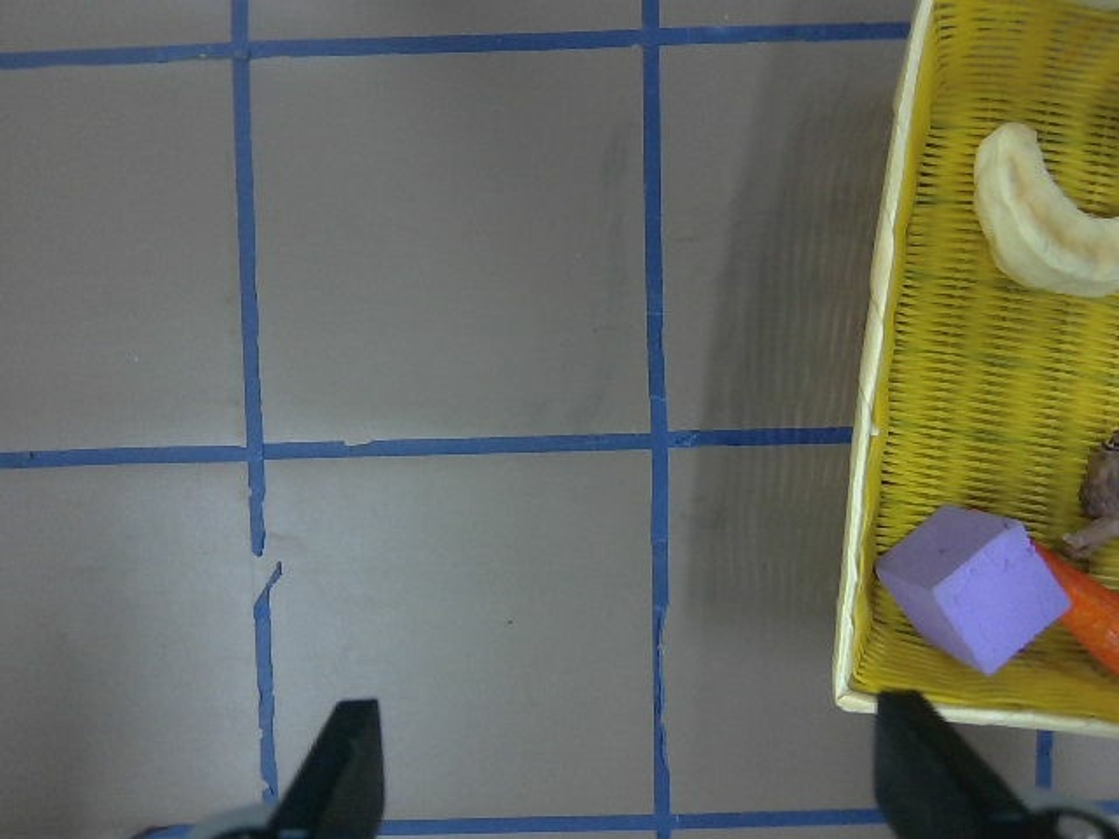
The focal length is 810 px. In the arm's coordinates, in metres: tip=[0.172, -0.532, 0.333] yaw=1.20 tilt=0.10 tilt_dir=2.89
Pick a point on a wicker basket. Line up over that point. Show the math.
Wicker basket: pixel (988, 383)
Where the gripper would land: (592, 516)
Gap right in the image: about 0.238 m
Gap up in the image: about 0.075 m
Image right, in the arm's axes = (cos(yaw), sin(yaw)) = (cos(1.20), sin(1.20)) = (0.362, 0.932)
Image up, in the arm's axes = (-sin(yaw), cos(yaw)) = (-0.932, 0.362)
Move = gap right * image right + gap up * image up = 0.238 * (0.362, 0.932) + 0.075 * (-0.932, 0.362) = (0.016, 0.249) m
New position = tip + move = (0.172, -0.532) + (0.016, 0.249) = (0.188, -0.283) m
Length of the move = sqrt(0.016^2 + 0.249^2) = 0.250 m
Lined up already (within 0.02 m)? 0.250 >= 0.02, so no
